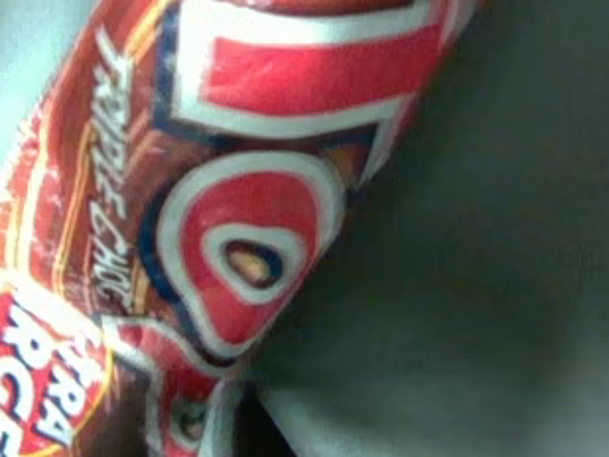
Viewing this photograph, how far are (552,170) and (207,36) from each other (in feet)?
0.160

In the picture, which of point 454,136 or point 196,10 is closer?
point 196,10

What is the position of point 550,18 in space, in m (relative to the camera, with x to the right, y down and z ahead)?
(0.029, -0.026, 0.084)

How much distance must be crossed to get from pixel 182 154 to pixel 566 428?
0.217ft

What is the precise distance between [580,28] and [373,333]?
0.047 m

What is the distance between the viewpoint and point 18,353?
8.0 centimetres

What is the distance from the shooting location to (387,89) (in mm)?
70

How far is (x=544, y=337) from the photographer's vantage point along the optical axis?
9.4cm

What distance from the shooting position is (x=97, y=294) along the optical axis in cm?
7.6

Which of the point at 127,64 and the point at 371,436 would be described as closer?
the point at 127,64

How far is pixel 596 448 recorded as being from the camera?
9.8cm

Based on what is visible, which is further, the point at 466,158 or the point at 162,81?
the point at 466,158

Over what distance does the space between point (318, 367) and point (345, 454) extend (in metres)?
0.014

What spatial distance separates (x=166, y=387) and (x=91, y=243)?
2.0 cm

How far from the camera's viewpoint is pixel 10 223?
7.8 cm

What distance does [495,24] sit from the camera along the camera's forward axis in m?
0.084

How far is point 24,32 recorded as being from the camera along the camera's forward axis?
0.271 feet

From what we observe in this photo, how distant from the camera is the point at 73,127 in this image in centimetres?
7.2

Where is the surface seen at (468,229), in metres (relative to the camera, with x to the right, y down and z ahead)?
(0.021, 0.000, 0.091)

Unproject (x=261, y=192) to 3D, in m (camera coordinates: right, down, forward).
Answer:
(-0.005, -0.004, 0.070)
